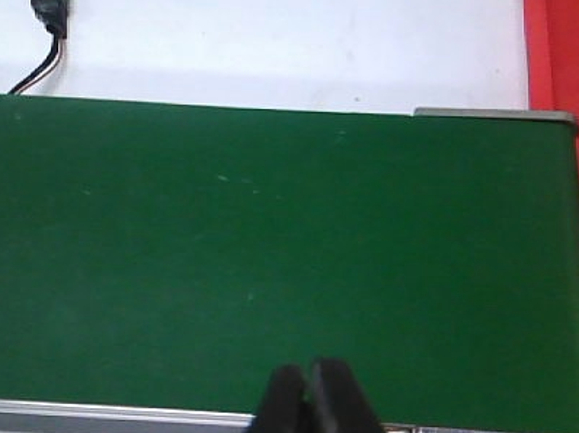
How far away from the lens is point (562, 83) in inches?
17.29

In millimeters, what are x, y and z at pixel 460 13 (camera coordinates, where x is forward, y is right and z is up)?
(468, 112, 132)

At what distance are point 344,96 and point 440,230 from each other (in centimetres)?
14.6

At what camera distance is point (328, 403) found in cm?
9.6

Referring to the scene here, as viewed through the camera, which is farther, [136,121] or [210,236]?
[136,121]

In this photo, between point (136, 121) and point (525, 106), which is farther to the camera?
point (525, 106)

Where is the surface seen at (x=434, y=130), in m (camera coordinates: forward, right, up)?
(0.344, 0.070, 0.042)

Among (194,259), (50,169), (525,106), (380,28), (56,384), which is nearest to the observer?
(56,384)

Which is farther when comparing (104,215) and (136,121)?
(136,121)

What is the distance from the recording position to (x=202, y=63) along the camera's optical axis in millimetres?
455

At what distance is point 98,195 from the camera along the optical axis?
1.101 ft

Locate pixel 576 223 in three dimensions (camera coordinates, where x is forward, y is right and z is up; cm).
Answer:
(32.1, 13.0, -0.3)

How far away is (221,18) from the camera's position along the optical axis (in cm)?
47.3

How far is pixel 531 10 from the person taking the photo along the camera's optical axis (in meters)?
0.43

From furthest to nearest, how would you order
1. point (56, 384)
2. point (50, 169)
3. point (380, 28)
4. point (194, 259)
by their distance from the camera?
point (380, 28), point (50, 169), point (194, 259), point (56, 384)

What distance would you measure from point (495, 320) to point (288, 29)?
0.25 metres

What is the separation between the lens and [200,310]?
1.013ft

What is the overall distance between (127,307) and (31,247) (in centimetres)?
5.4

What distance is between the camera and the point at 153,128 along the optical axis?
0.35 meters

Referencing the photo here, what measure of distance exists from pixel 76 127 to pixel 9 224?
5.7 cm

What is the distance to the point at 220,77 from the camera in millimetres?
449

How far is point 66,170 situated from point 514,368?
22.0 cm
